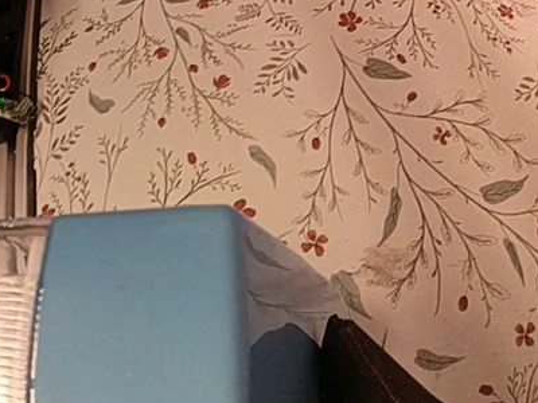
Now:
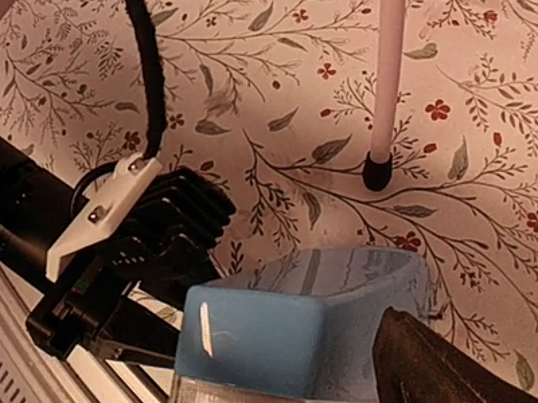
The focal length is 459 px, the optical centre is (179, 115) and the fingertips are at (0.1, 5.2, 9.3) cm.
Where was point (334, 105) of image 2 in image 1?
[501, 388]
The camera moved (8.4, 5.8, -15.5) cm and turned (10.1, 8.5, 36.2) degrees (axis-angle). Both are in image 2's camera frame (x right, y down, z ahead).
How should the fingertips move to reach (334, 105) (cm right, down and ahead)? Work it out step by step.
Match in image 1: (501, 388)
Lens distortion: too large to triangulate
Depth by eye ≈ 32.9 cm
Right of the camera ≈ 11.5 cm
Down from the camera ≈ -0.7 cm
Offset = (right, down, depth) − fingertips = (11.5, -0.7, 32.9) − (0.1, 5.2, 9.3) = (11.4, -5.9, 23.6) cm
Between the fingers? no
